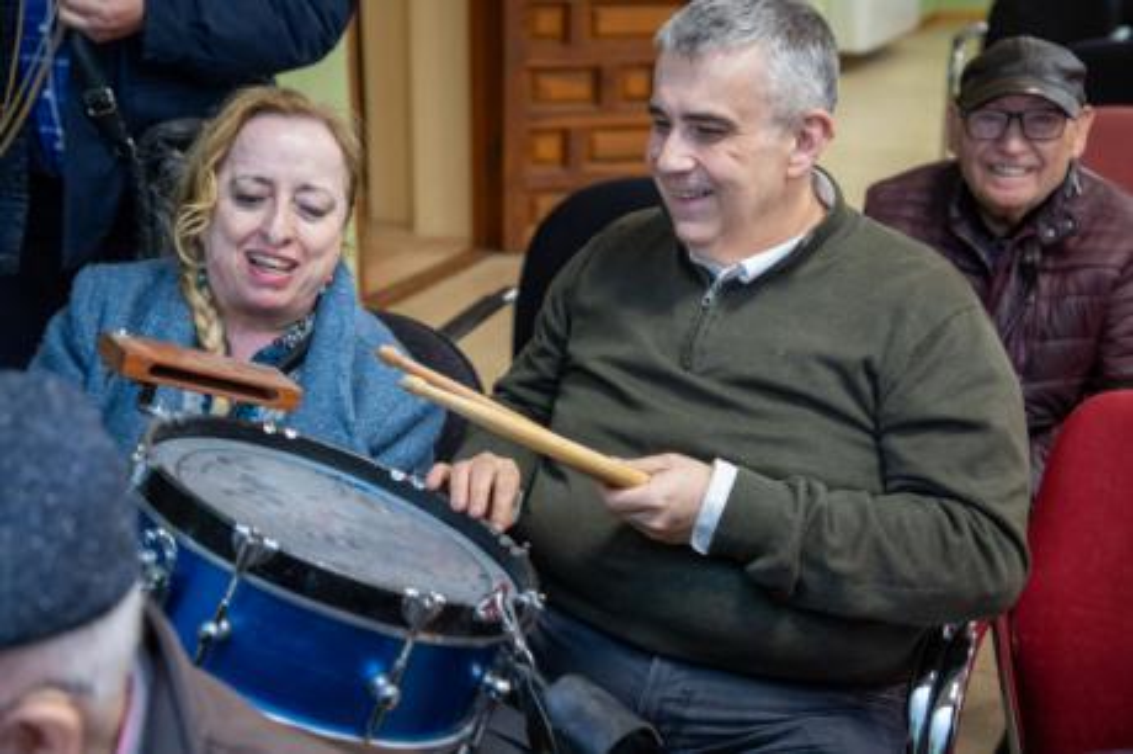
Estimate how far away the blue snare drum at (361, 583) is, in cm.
201.9
